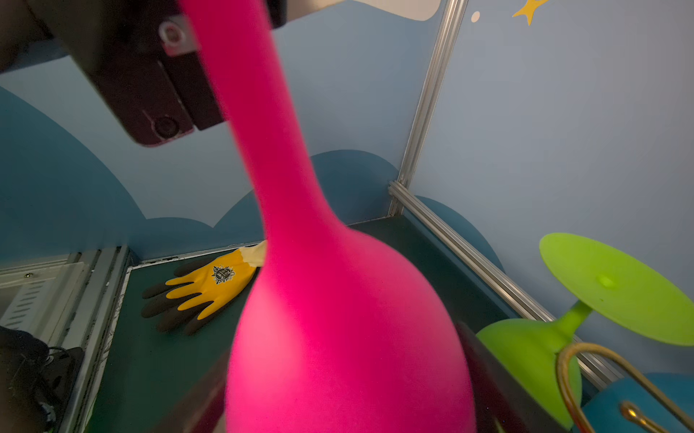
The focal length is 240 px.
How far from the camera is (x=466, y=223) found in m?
0.646

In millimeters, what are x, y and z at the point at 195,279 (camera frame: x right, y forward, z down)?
(-294, 467, 138)

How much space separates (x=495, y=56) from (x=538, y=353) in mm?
574

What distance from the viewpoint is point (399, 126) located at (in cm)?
72.8

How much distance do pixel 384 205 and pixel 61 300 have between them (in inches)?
30.86

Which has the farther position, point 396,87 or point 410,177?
point 410,177

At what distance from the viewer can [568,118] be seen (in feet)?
1.443

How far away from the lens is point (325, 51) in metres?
0.536

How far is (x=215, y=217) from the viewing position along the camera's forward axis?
61.3 centimetres

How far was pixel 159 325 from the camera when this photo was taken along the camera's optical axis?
15.76 inches

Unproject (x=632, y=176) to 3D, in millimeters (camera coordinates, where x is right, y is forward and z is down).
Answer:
(443, 376, -37)

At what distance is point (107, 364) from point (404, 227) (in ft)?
2.319

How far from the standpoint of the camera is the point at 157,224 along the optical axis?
55.9 centimetres

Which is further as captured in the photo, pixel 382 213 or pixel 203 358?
pixel 382 213

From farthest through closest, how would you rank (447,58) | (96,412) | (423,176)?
1. (423,176)
2. (447,58)
3. (96,412)

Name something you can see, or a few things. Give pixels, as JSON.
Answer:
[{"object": "pink bowl", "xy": [346, 357]}]

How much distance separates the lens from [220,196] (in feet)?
1.945

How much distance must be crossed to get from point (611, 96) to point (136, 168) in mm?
860
